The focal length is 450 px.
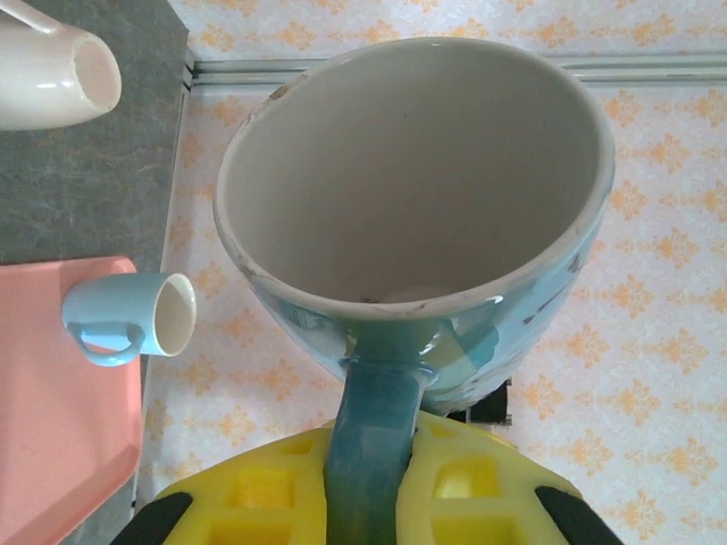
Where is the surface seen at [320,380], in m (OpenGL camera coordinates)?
(-0.053, -0.155, -0.644)

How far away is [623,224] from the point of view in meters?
0.639

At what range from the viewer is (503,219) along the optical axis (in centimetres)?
12.4

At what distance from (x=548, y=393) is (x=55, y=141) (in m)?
0.653

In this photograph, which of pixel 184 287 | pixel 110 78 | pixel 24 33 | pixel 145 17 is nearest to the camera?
pixel 24 33

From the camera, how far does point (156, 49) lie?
573 mm

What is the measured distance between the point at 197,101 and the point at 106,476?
0.571 m

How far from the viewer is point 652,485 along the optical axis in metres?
0.584

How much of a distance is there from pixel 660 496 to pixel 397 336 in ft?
2.285

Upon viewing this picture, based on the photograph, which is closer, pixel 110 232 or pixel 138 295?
pixel 138 295

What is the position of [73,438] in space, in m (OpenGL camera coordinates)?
(-0.290, -0.169, -0.451)

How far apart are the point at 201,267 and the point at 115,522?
352 mm

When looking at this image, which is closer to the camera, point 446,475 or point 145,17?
point 446,475

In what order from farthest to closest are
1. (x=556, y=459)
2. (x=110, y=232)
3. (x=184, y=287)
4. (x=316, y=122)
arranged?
(x=556, y=459) > (x=110, y=232) > (x=184, y=287) > (x=316, y=122)

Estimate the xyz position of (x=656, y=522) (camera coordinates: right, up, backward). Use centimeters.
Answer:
(38.8, -32.5, -57.7)

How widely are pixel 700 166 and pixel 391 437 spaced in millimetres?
769

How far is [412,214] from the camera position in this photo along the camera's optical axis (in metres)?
0.145

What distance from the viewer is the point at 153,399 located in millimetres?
666

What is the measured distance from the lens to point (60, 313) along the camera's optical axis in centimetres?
42.8

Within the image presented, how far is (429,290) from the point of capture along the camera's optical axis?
154 millimetres

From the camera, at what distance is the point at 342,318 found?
76 millimetres

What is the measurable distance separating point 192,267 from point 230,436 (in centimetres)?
26.1
